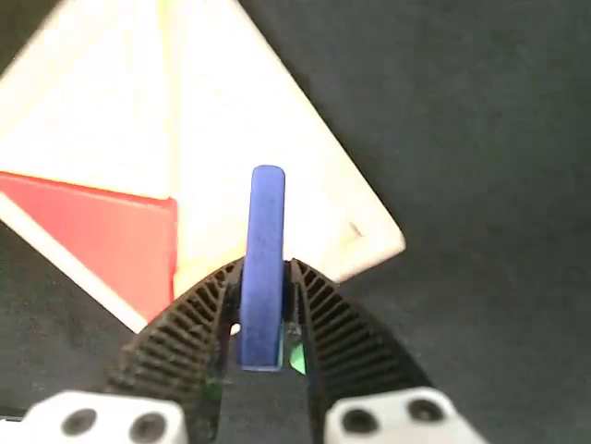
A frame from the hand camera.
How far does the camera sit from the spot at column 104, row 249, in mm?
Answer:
162 mm.
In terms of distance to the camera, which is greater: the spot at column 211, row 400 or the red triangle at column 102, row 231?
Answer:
The red triangle at column 102, row 231.
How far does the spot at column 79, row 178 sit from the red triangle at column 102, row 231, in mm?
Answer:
21 mm.
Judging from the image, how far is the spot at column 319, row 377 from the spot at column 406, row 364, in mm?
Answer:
19 mm.
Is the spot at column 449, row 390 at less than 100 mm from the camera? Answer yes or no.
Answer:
No.
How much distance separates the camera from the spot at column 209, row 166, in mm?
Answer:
146 mm.
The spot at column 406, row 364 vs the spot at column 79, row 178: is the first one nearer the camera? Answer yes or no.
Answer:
Yes.
